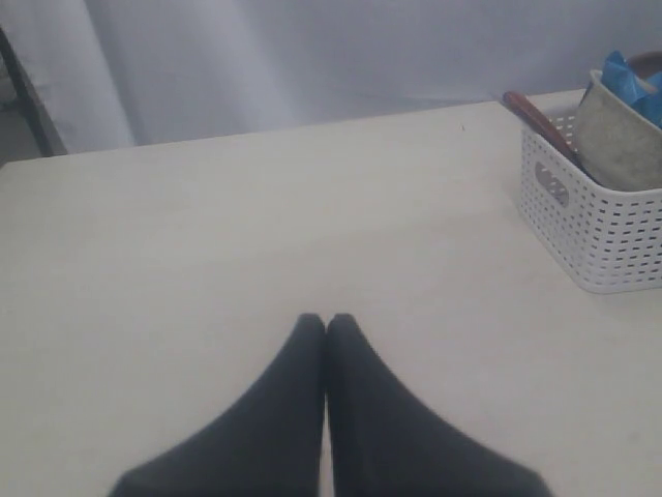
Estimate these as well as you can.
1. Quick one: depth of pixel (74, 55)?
65.0 centimeters
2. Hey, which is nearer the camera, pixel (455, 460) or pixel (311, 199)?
pixel (455, 460)
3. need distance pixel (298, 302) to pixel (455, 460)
33.0 centimeters
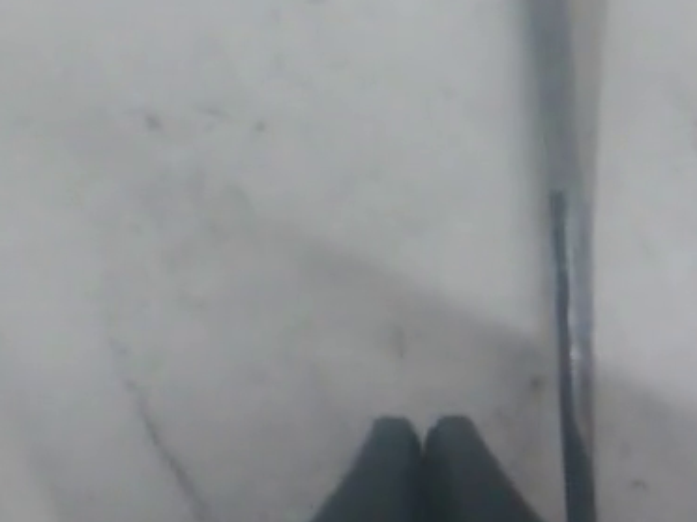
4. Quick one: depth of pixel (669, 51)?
13.7 centimeters
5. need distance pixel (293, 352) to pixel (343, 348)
0.7 centimeters
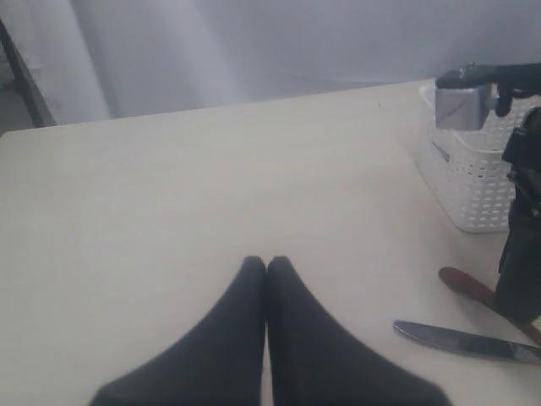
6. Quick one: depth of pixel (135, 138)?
58.7 centimeters
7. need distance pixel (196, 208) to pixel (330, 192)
14.4 centimeters
